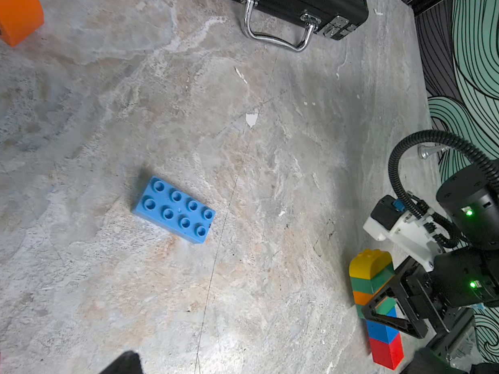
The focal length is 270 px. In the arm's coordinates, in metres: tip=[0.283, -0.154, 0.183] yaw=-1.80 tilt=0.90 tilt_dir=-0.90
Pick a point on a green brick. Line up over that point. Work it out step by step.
Green brick: at (379, 311)
Where the gripper would land: (148, 301)
Gap right in the picture ≈ 0.289 m
Gap up in the picture ≈ -0.033 m
Picture right, in the arm's axes = (cos(yaw), sin(yaw)) = (cos(-1.80), sin(-1.80)) = (-0.227, -0.974)
Picture up, in the arm's axes = (-sin(yaw), cos(yaw)) = (0.974, -0.227)
Move = gap right × picture right + gap up × picture up = 0.289 × (-0.227, -0.974) + (-0.033) × (0.974, -0.227) = (-0.098, -0.274) m
Goal = tip + move = (0.283, -0.154) + (-0.098, -0.274) = (0.185, -0.428) m
Length of the move = √((-0.098)² + (-0.274)²) = 0.291 m
Already lined up (within 0.02 m)? 0.291 ≥ 0.02, so no
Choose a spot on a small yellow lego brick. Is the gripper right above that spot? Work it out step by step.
Small yellow lego brick: at (371, 260)
Where the gripper would land: (148, 301)
Gap right in the picture ≈ 0.274 m
Gap up in the picture ≈ 0.030 m
Picture right, in the arm's axes = (cos(yaw), sin(yaw)) = (cos(-1.80), sin(-1.80)) = (-0.227, -0.974)
Picture up, in the arm's axes = (-sin(yaw), cos(yaw)) = (0.974, -0.227)
Move = gap right × picture right + gap up × picture up = 0.274 × (-0.227, -0.974) + 0.030 × (0.974, -0.227) = (-0.033, -0.274) m
Goal = tip + move = (0.283, -0.154) + (-0.033, -0.274) = (0.250, -0.428) m
Length of the move = √((-0.033)² + (-0.274)²) = 0.276 m
Lined up (within 0.02 m)? 0.276 ≥ 0.02, so no
